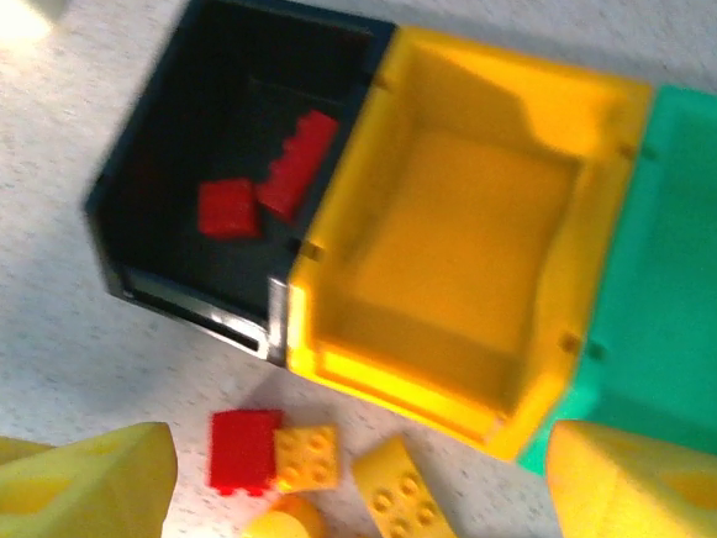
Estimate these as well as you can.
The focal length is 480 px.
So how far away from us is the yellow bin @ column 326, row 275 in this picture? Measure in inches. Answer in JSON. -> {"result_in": 8.8}
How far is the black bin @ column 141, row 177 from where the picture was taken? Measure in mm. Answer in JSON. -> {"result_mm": 263}
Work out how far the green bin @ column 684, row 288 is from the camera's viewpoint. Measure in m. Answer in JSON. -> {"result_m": 0.263}
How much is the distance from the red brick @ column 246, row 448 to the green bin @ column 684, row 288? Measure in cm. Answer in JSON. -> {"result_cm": 25.0}
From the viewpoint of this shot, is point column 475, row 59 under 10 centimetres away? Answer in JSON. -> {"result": false}
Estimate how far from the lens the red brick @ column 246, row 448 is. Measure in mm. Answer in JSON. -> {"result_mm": 250}
